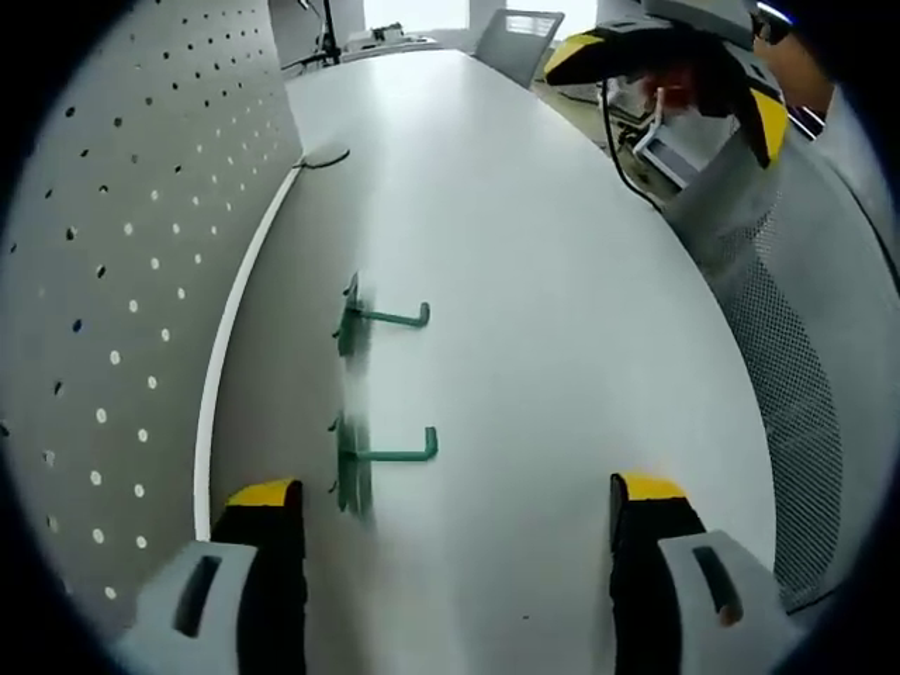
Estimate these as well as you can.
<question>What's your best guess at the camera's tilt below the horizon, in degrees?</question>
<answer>60</answer>
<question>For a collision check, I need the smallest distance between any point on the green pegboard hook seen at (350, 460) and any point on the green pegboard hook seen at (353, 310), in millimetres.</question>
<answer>31</answer>
